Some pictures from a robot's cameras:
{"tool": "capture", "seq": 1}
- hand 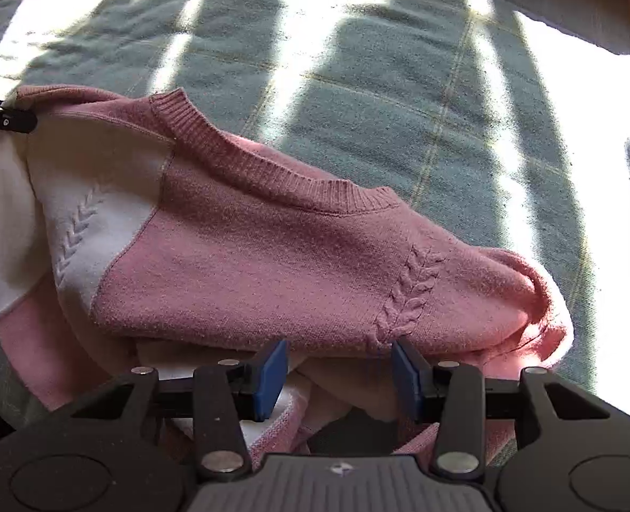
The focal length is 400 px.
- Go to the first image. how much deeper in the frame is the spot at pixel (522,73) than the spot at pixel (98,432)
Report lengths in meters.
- 0.260 m
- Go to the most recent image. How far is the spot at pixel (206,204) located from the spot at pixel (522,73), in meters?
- 0.321 m
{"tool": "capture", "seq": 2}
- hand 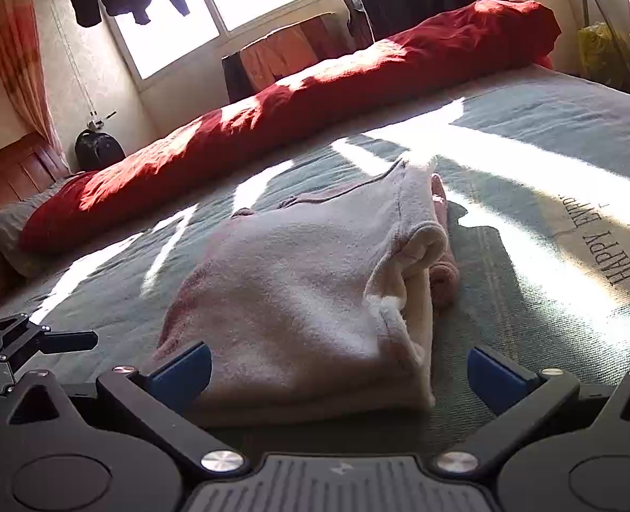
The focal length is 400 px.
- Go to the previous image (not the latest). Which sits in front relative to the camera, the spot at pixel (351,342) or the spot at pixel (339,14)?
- the spot at pixel (351,342)
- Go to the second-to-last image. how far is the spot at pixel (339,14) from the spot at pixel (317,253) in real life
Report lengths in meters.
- 0.293 m
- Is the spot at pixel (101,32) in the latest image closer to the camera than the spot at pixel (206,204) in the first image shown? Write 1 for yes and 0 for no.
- 0
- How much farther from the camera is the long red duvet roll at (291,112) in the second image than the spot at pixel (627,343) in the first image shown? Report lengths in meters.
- 0.639 m
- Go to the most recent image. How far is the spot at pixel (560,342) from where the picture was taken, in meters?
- 0.191 m
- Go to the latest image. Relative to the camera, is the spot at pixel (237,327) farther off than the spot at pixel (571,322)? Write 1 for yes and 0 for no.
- 1
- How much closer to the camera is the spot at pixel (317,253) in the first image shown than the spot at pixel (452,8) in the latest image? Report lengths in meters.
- 1.650 m
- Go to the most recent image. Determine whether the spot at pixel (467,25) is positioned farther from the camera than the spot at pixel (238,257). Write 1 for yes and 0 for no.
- 1
